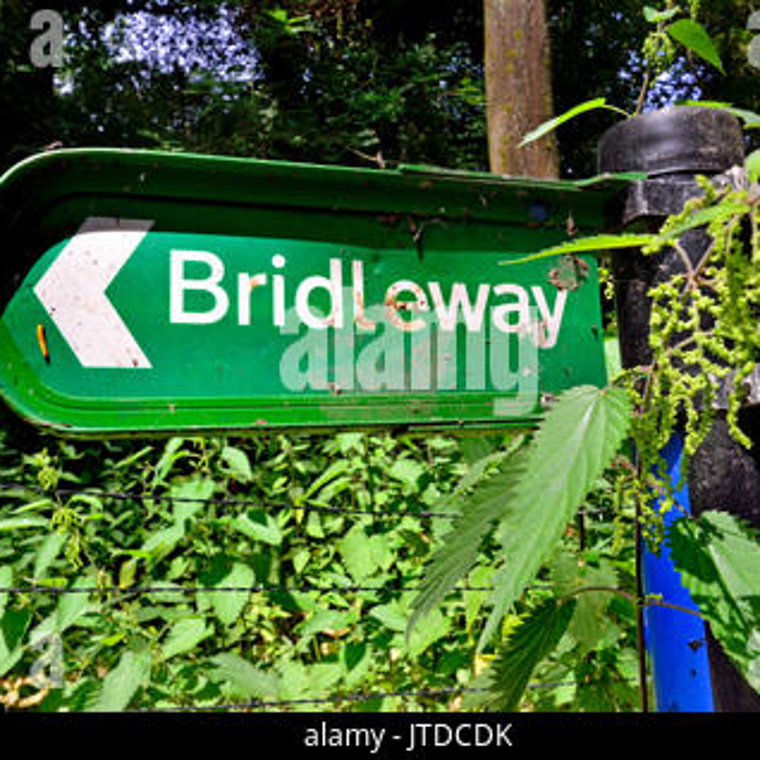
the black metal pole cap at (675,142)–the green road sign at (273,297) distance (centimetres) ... 25.5
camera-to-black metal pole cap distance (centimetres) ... 54.2
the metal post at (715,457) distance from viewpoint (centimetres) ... 52.6
